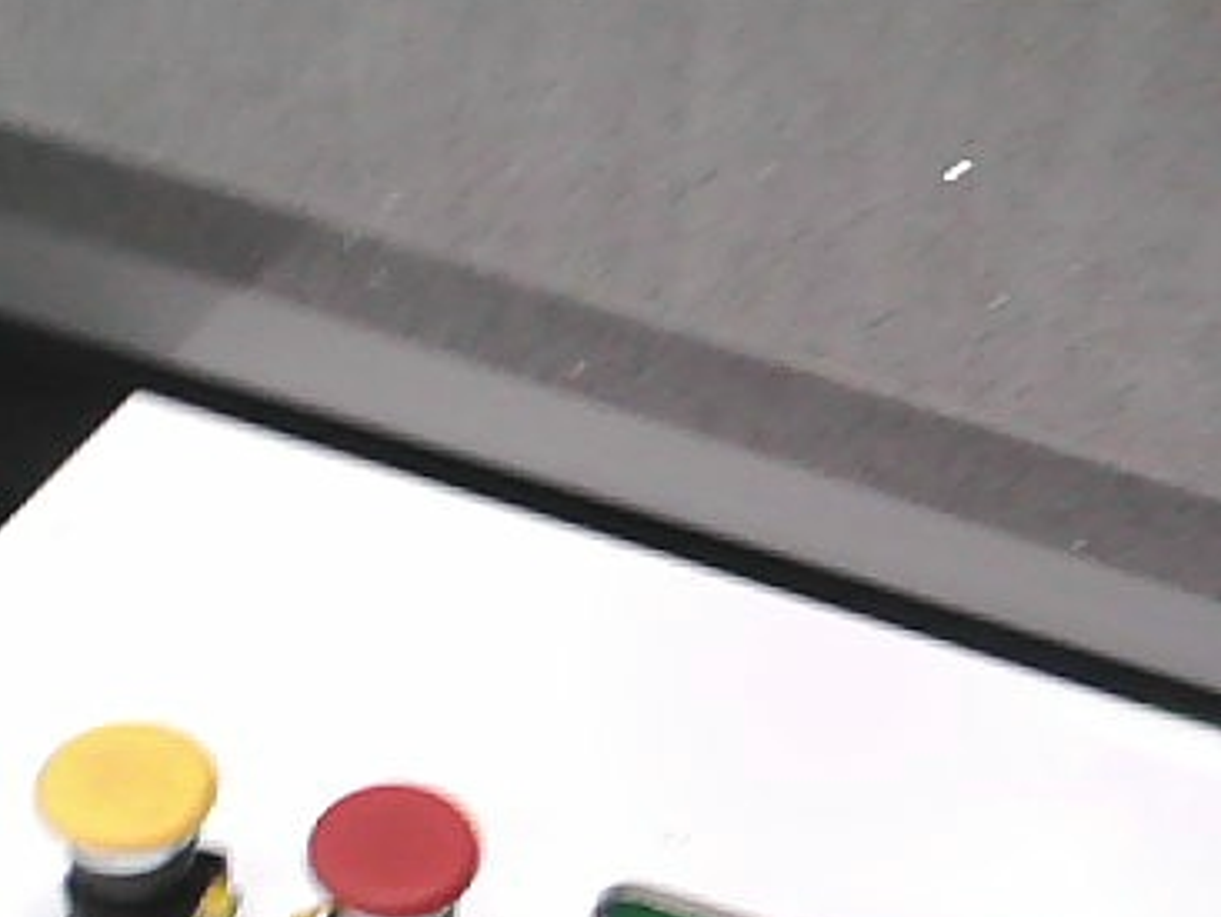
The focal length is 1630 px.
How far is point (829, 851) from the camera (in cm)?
48.8
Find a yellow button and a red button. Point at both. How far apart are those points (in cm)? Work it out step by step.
Yellow button: pixel (135, 785), depth ≈ 36.9 cm
Red button: pixel (391, 851), depth ≈ 37.0 cm
Offset in the image plane ≈ 5.9 cm
Depth offset = 37.0 - 36.9 = 0.1 cm
Distance = √(offset in the image plane² + depth offset²) = √(5.9² + 0.1²) = 5.9 cm
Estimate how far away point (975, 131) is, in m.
0.619
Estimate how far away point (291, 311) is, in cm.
53.6
